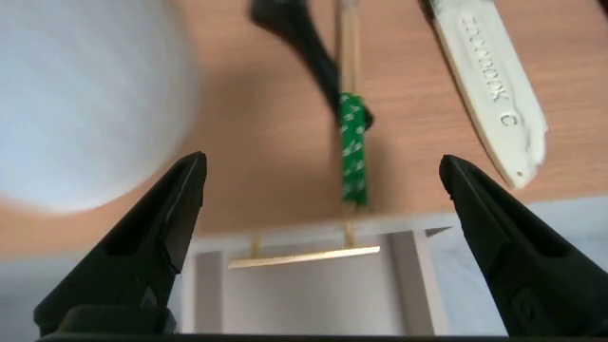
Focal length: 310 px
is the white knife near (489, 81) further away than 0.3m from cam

nope

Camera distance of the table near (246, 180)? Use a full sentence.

In this image, the depth of the table near (246, 180) is roughly 0.20m.

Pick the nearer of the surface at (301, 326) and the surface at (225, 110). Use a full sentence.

Between the surface at (301, 326) and the surface at (225, 110), the one closer to the camera is the surface at (225, 110).

